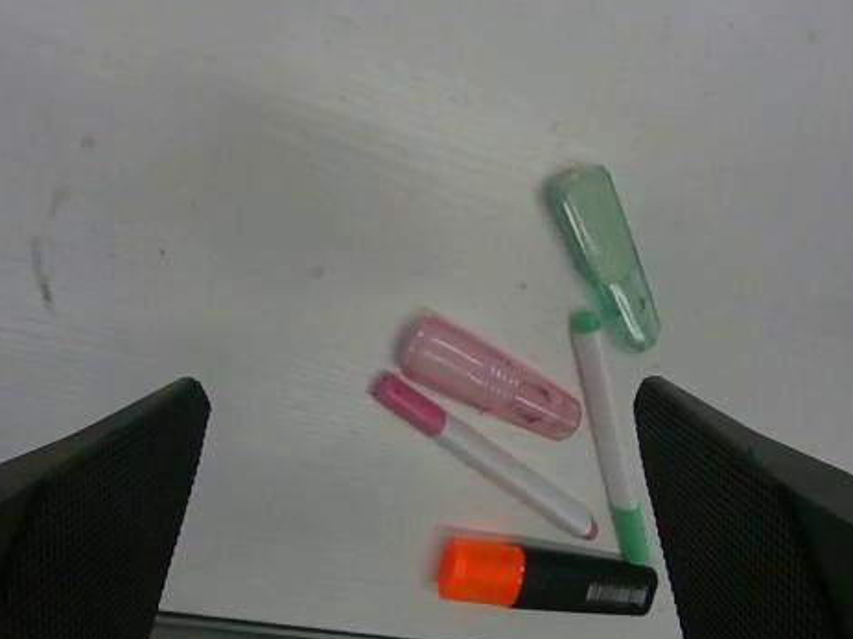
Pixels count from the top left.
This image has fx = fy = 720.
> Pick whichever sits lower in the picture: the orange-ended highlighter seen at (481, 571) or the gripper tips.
the orange-ended highlighter seen at (481, 571)
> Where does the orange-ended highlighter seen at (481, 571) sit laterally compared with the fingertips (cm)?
right: 2.2 centimeters
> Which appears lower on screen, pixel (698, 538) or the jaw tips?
pixel (698, 538)
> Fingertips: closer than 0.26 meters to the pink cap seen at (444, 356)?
yes
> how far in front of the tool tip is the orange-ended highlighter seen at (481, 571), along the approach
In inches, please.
1.5 inches
